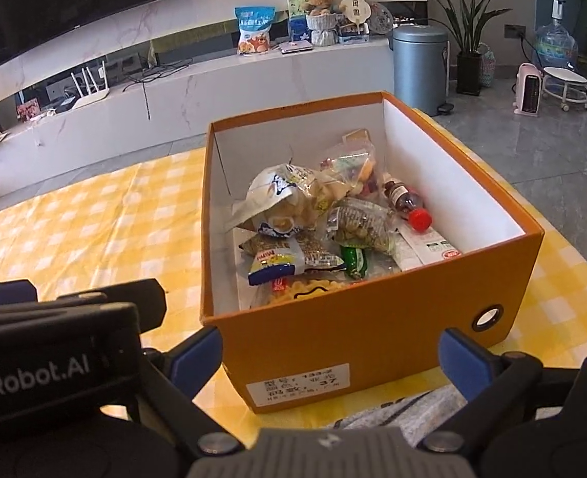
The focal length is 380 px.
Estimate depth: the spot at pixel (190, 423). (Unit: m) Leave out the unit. 0.06
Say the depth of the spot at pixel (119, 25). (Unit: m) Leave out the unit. 1.54
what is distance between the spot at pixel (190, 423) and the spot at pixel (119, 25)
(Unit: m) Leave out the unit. 2.01
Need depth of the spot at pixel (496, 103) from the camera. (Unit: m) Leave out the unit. 1.61
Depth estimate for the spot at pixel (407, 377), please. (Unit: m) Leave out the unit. 0.27
